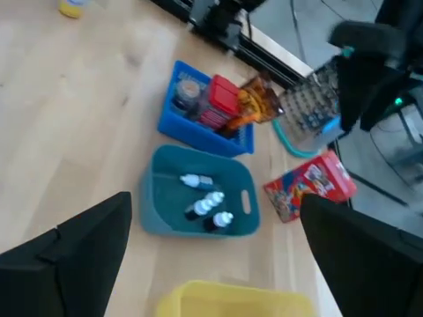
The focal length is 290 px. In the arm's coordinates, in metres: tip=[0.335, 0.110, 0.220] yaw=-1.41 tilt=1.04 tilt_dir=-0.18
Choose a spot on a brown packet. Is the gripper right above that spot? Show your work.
Brown packet: at (258, 100)
Going straight down, the gripper lands at: (82, 292)
Offset right in the image ≈ 0.187 m
Offset up in the image ≈ 0.274 m
Image right, in the arm's axes = (cos(yaw), sin(yaw)) = (cos(-1.41), sin(-1.41)) = (0.160, -0.987)
Image up, in the arm's axes = (-sin(yaw), cos(yaw)) = (0.987, 0.160)
Move = offset right × image right + offset up × image up = 0.187 × (0.160, -0.987) + 0.274 × (0.987, 0.160) = (0.300, -0.141) m
Target = tip + move = (0.335, 0.110) + (0.300, -0.141) = (0.635, -0.031) m
Distance to move = √(0.300² + (-0.141)²) = 0.331 m
Lined up (within 0.02 m)? 0.331 ≥ 0.02, so no
